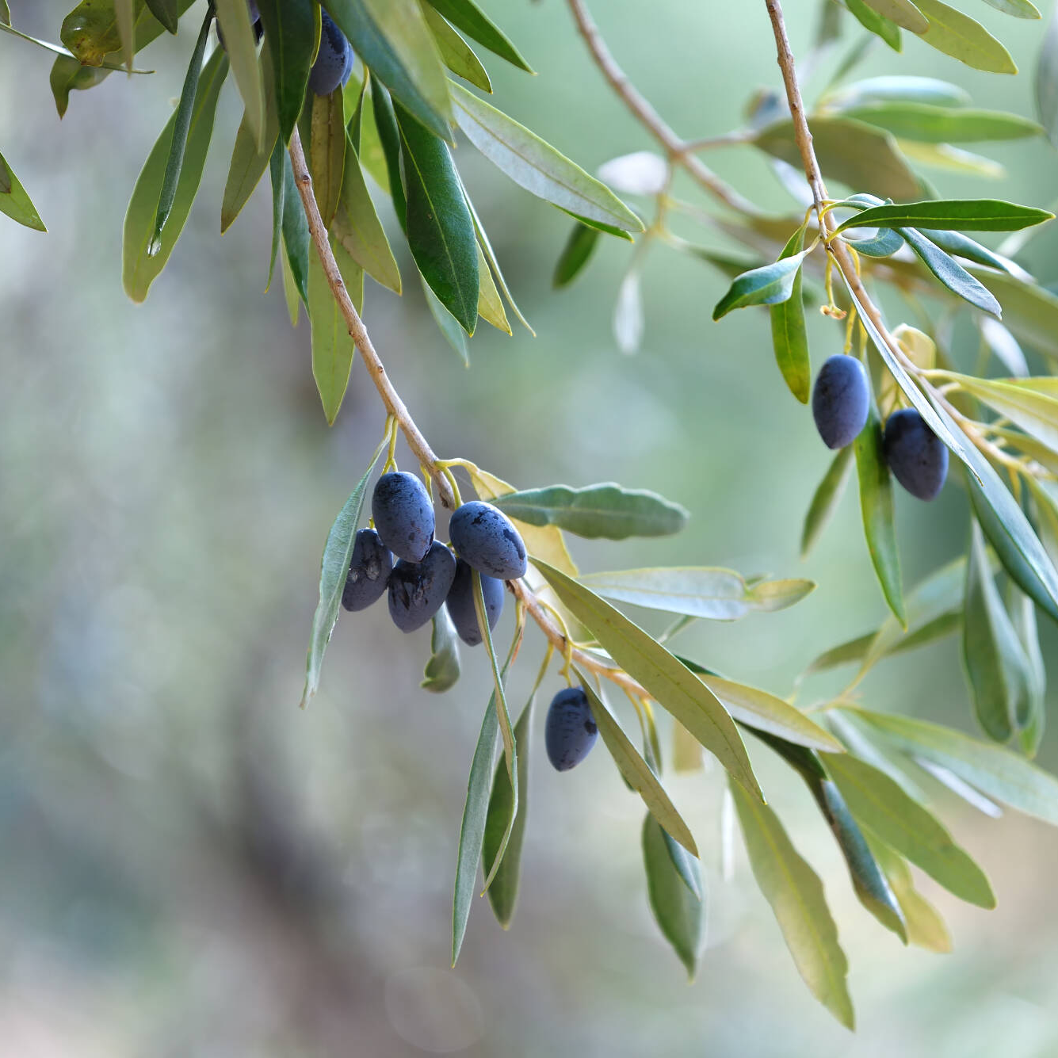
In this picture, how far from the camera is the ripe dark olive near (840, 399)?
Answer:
approximately 31.4 centimeters
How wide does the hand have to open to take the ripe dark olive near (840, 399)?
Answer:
approximately 1.3 centimeters
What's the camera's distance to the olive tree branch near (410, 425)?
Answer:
approximately 29.9 centimeters
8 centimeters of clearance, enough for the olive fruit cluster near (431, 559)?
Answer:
yes
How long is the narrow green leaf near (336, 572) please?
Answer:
approximately 5.5 centimeters
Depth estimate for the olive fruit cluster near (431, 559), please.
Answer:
approximately 29.8 centimeters
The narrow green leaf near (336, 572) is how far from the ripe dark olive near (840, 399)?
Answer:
approximately 11.1 centimeters
